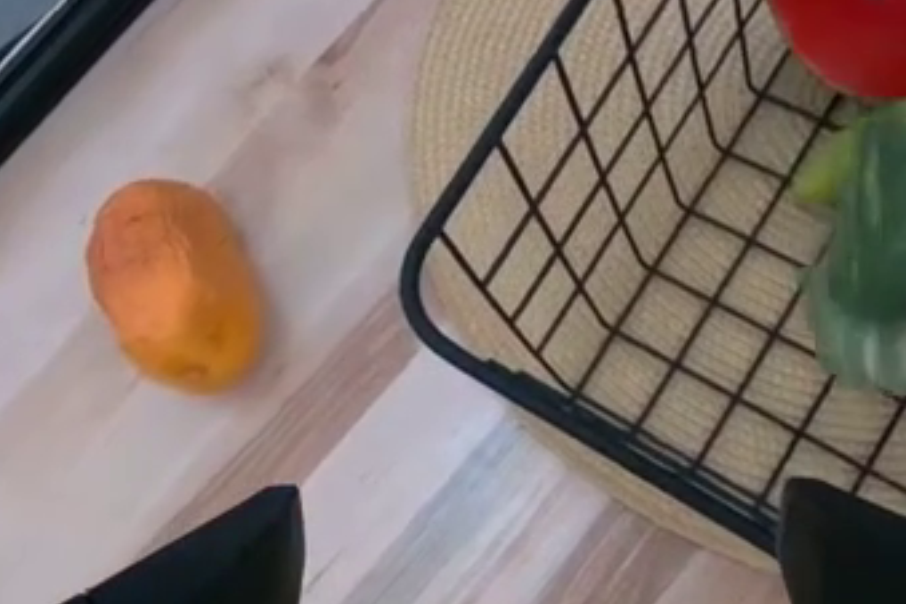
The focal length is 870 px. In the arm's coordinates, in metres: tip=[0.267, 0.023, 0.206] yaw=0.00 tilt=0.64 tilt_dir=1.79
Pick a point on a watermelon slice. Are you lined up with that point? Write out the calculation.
Watermelon slice: at (893, 4)
Going straight down, the gripper lands at: (588, 585)
Error right in the image ≈ 0.112 m
Error up in the image ≈ 0.186 m
Image right, in the arm's axes = (cos(yaw), sin(yaw)) = (cos(0.00), sin(0.00)) = (1.000, 0.000)
Image up, in the arm's axes = (-sin(yaw), cos(yaw)) = (0.000, 1.000)
Move = error right * image right + error up * image up = 0.112 * (1.000, 0.000) + 0.186 * (0.000, 1.000) = (0.112, 0.186) m
Goal = tip + move = (0.267, 0.023) + (0.112, 0.186) = (0.379, 0.209) m
Length of the move = sqrt(0.112^2 + 0.186^2) = 0.217 m
Lined up (within 0.02 m)? 0.217 >= 0.02, so no
